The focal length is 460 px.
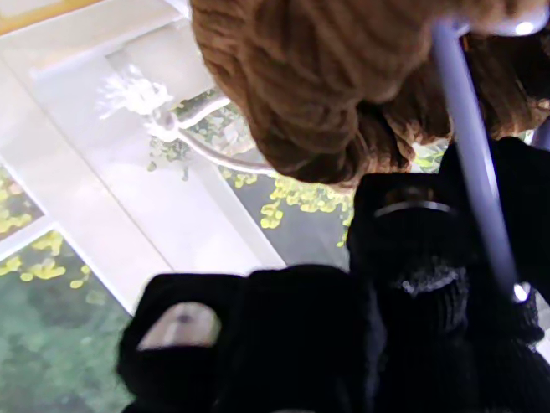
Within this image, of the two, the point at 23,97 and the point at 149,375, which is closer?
the point at 149,375

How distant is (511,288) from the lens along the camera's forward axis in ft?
0.28

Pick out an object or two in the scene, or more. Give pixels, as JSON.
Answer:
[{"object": "cable", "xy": [473, 159]}]

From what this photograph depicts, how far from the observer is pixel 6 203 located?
39.0 centimetres

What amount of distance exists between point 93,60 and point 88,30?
0.03 meters

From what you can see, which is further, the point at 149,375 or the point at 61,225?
the point at 61,225

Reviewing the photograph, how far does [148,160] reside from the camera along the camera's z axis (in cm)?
42.7

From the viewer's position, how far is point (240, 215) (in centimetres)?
45.7

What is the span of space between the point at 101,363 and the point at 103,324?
0.03 meters

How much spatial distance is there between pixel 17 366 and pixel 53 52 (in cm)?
24.7

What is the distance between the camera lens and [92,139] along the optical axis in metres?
0.41

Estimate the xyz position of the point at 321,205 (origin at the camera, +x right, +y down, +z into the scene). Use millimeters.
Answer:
(53, -1, 496)

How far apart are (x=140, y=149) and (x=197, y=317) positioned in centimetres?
35.8

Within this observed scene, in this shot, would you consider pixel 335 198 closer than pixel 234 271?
No

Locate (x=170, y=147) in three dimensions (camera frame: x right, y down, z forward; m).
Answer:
(-0.091, -0.054, 0.436)

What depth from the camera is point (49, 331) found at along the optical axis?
0.39 meters

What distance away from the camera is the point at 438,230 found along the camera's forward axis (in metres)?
0.09

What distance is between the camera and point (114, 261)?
16.19 inches
